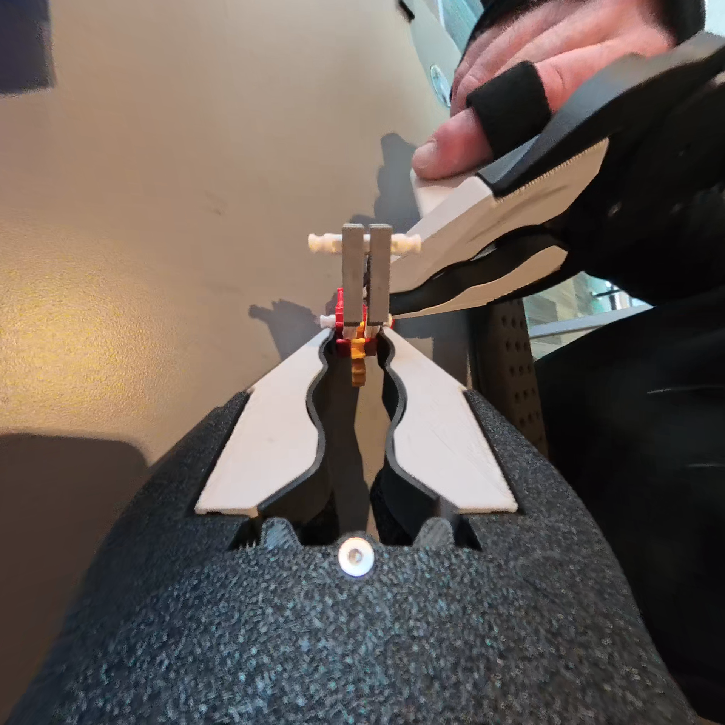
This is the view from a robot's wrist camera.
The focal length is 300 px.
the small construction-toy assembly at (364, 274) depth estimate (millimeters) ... 102
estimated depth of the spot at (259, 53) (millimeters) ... 147
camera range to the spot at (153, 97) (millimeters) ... 112
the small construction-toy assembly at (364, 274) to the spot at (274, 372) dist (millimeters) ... 45
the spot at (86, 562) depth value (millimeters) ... 84
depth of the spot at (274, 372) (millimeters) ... 102
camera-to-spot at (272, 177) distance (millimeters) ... 143
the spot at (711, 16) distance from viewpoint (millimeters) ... 1359
